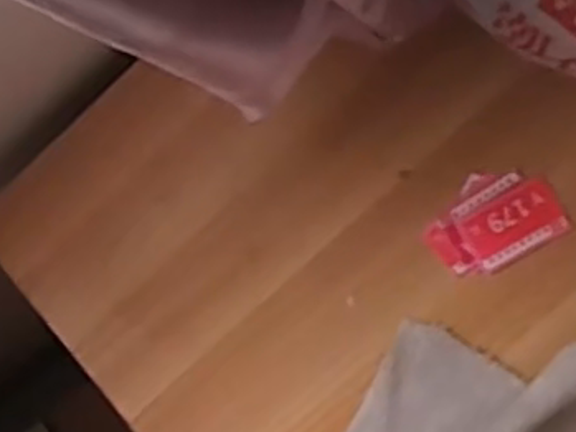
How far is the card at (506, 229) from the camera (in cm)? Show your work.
Opposite edges: (431, 250), (549, 185)
Physical size ≈ 10.0 cm
Size in pixels = √((549 − 431)² + (250 − 185)²) = 135 px
Focal length ≈ 980 px
Distance from the camera = focal length × physical size ÷ size in pixels = 980 × 10.0 ÷ 135 = 72.6 cm
